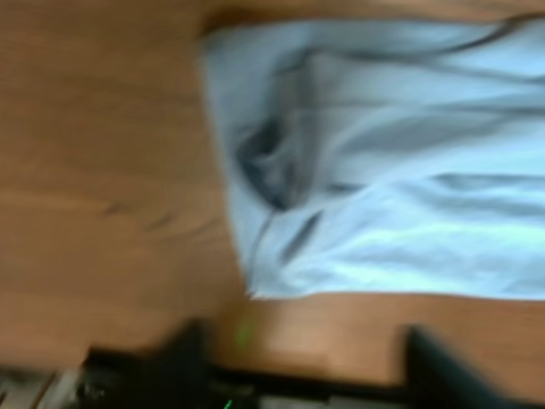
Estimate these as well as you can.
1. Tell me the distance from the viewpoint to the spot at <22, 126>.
23.6 cm
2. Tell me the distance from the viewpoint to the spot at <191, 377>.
7.5 cm
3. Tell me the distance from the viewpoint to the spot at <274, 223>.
26.0 cm
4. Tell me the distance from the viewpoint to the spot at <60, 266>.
31.7 cm
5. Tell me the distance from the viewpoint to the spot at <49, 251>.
30.7 cm
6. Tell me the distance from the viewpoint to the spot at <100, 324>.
36.5 cm
